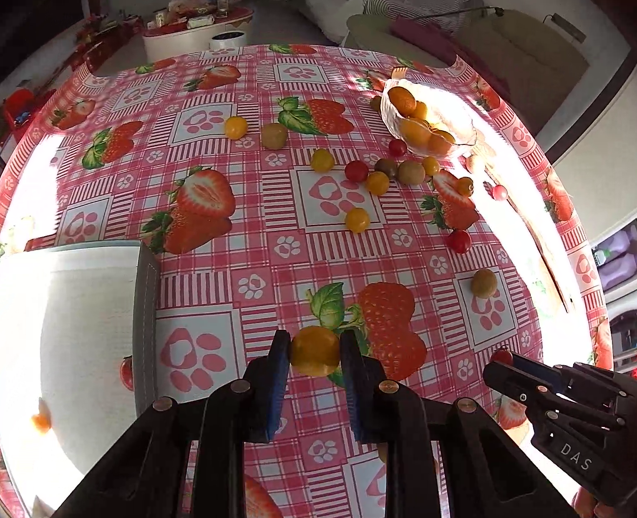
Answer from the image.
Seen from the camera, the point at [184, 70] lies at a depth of 0.287 m.
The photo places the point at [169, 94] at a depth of 0.256 m.
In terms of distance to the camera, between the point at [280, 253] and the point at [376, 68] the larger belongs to the point at [376, 68].
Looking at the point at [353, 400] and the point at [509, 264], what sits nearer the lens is the point at [353, 400].
